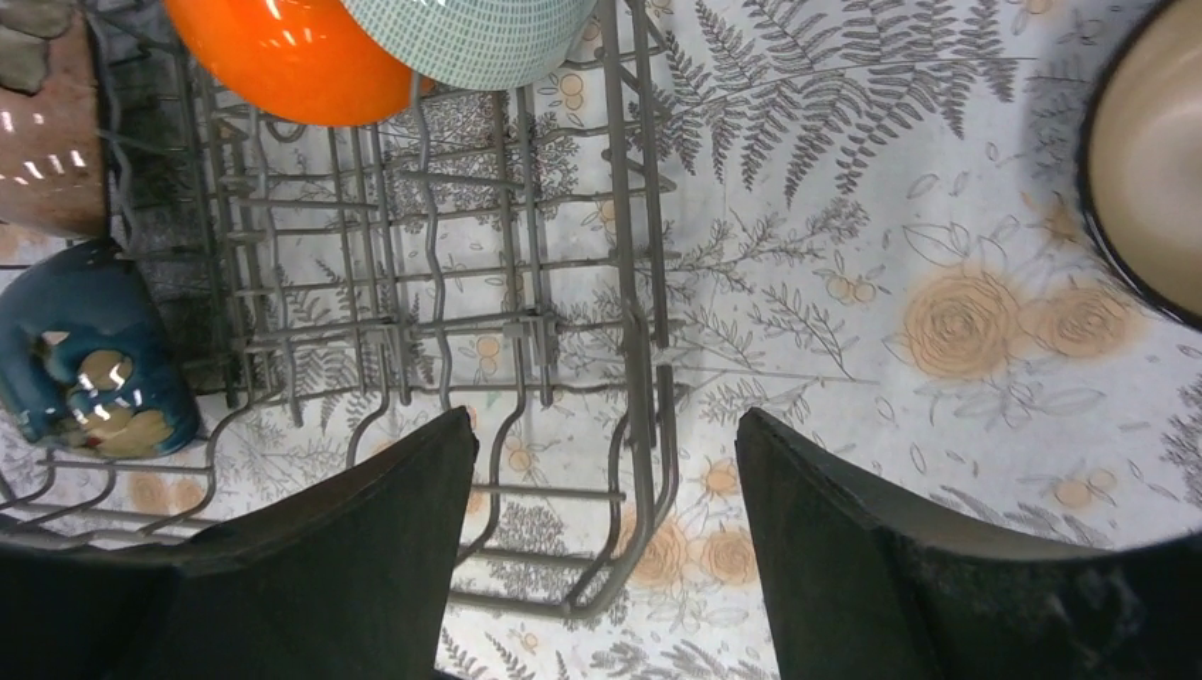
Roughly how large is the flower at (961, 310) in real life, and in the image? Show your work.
Real size ≈ 4.2 cm
Opposite edges: (961, 274), (961, 378)
Apparent size = 378 − 274 = 104 px
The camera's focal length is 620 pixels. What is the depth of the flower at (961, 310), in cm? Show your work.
Depth = focal length × real size ÷ apparent size = 620 × 4.2 ÷ 104 = 25.0 cm
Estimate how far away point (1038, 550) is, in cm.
6.4
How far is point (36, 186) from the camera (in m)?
0.287
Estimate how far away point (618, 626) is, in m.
0.313
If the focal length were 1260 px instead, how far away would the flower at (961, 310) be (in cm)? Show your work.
Depth = focal length × real size ÷ apparent size = 1260 × 4.2 ÷ 104 = 50.9 cm
